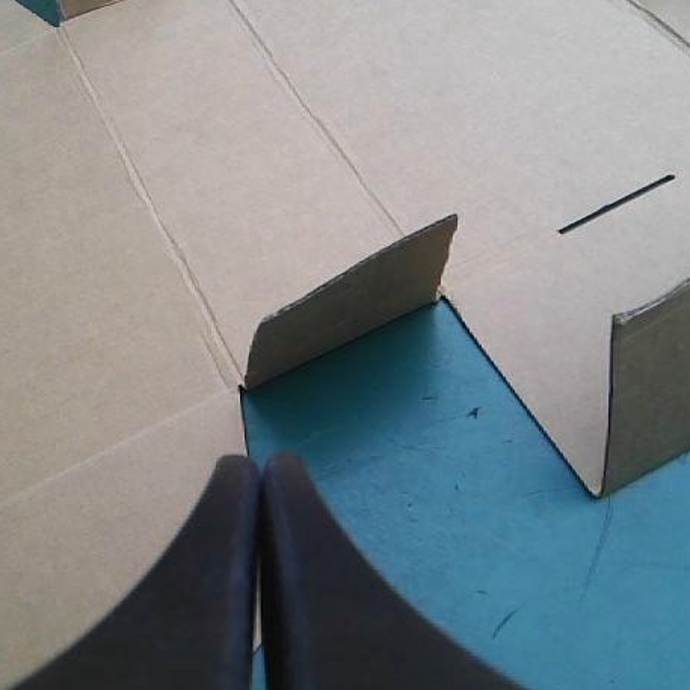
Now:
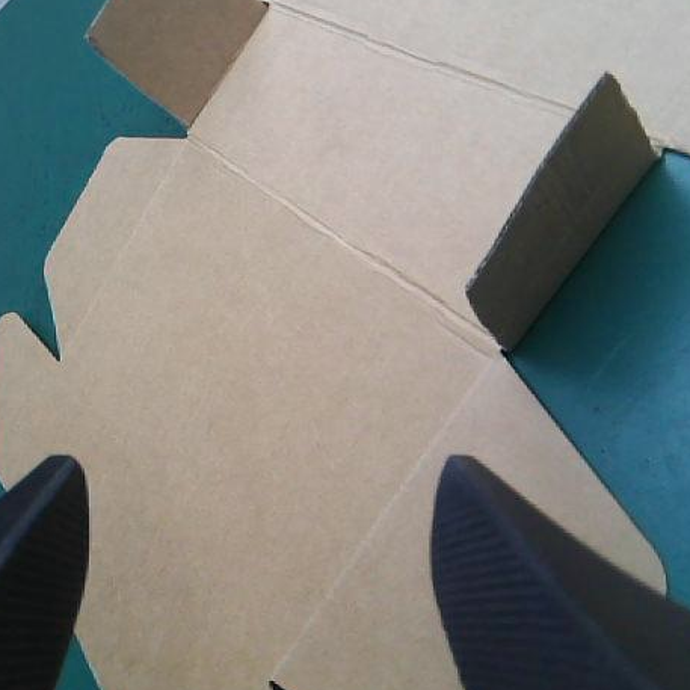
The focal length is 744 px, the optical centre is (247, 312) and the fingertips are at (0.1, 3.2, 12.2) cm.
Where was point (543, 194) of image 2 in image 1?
[357, 279]
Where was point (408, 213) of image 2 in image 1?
[225, 227]
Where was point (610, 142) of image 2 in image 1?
[420, 268]
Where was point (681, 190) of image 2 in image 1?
[436, 335]
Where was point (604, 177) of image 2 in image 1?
[397, 292]
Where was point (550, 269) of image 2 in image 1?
[318, 341]
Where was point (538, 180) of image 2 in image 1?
[362, 266]
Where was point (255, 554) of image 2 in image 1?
out of view
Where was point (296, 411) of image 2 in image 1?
[23, 343]
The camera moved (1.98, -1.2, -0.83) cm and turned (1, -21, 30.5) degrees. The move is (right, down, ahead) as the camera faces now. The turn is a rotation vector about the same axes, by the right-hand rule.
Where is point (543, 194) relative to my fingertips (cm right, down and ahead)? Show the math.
In image 1: (357, 279)
Lens distortion: small
Without the rotation = (357, 279) rotated by (-1, 21, -30.5) degrees = (617, 153)
Parallax in x = 617 − 543 = 74 px
Pixels from centre = 617 − 247 = 370 px
Depth = (focal length × move right − pixels from centre × move ahead) / parallax = (744 × 1.98 − 370 × (-0.83)) / 74 = (1473.12 − (-307.1)) / 74 = 1780.22 / 74 = 24.1 cm
Right of the camera = (x − centre x) × depth / focal length = (543 − 247) × 24.1 / 744 = 9.6 cm
Down from the camera = (y − centre y) × depth / focal length = (194 − 312) × 24.1 / 744 = -3.8 cm
Offset = (right, down, depth) − fingertips = (9.6, -3.8, 24.1) − (0.1, 3.2, 12.2) = (9.5, -7.0, 11.9) cm
Would the fingertips close on that exact spot? no
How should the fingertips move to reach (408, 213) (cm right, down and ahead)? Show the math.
In image 1: (225, 227)
Lens distortion: small
Without the rotation = (225, 227) rotated by (-1, 21, -30.5) degrees = (454, 186)
Parallax in x = 454 − 408 = 46 px
Pixels from centre = 454 − 247 = 207 px
Depth = (focal length × move right − pixels from centre × move ahead) / parallax = (744 × 1.98 − 207 × (-0.83)) / 46 = (1473.12 − (-171.81)) / 46 = 1644.93 / 46 = 35.8 cm
Right of the camera = (x − centre x) × depth / focal length = (408 − 247) × 35.8 / 744 = 7.7 cm
Down from the camera = (y − centre y) × depth / focal length = (213 − 312) × 35.8 / 744 = -4.8 cm
Offset = (right, down, depth) − fingertips = (7.7, -4.8, 35.8) − (0.1, 3.2, 12.2) = (7.6, -8.0, 23.6) cm
Would the fingertips close on that exact spot? no
